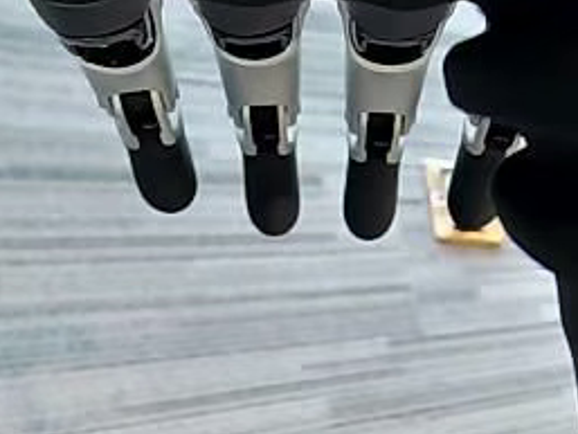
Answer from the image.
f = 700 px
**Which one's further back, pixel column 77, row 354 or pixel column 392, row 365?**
pixel column 392, row 365

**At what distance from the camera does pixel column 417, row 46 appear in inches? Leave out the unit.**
5.5

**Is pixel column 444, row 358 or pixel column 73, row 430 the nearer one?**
pixel column 73, row 430

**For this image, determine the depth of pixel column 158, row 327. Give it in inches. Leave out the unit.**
25.8

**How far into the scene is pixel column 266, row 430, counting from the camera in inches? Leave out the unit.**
25.8

